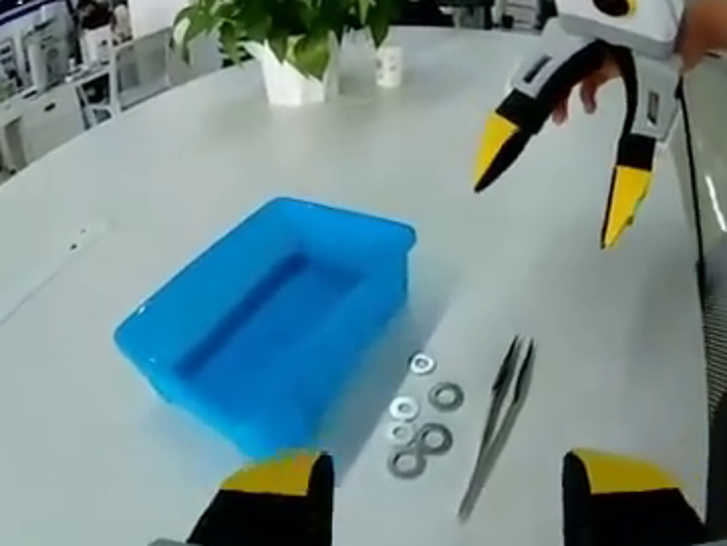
Operator: Estimate how far from the lens pixel (286, 61) is. [centimetres] No need to be exact.
Robot: It's 61 cm away.
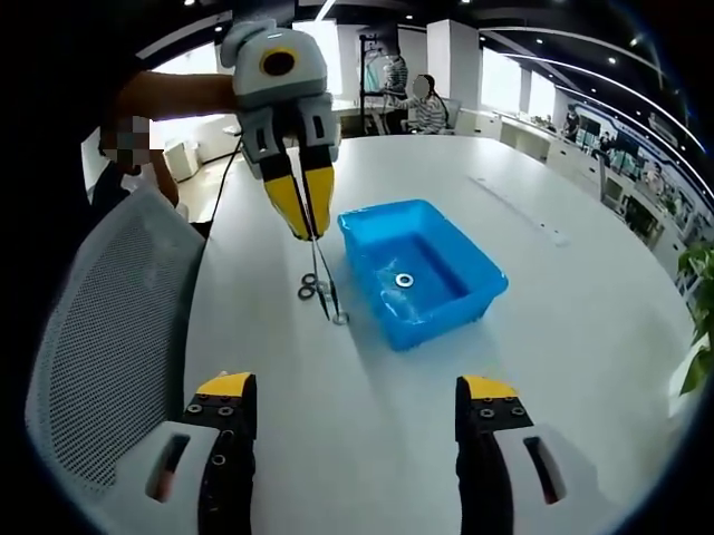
Operator: Estimate how far from the lens the container at (437, 318) is. [centimetres] No need to be exact.
Robot: It's 17 cm away.
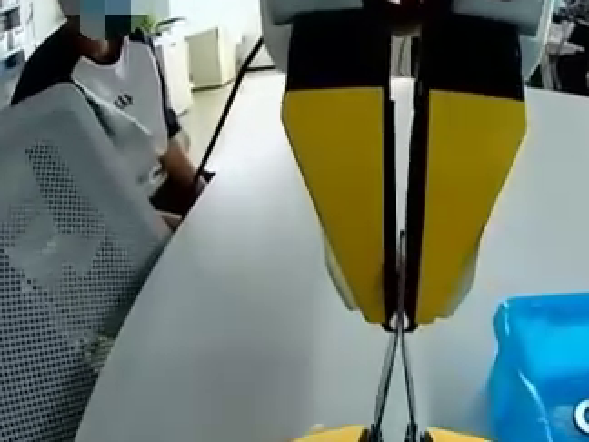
Operator: Estimate how far from the lens pixel (93, 184) is. [centimetres] No need to be exact.
Robot: It's 26 cm away.
